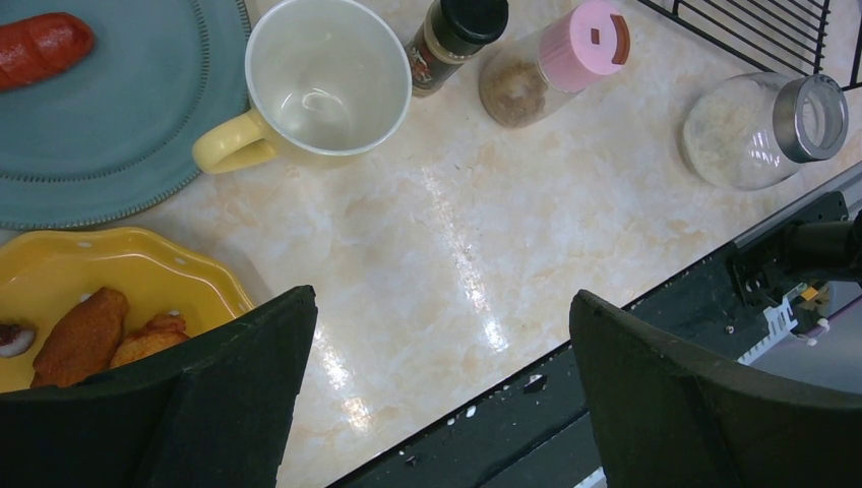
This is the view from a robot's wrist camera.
Would someone who claims the teal plate near (103, 126) lies right of the image centre be mistaken?
(a) no (b) yes

(b) yes

Which direction of camera yaw, left or right, would take the teal plate near (103, 126) farther from the middle of the image?
(a) left (b) right

(b) right

Which side of the image centre has room free of the yellow bowl near (58, 264), right or left?
(a) left (b) right

(b) right

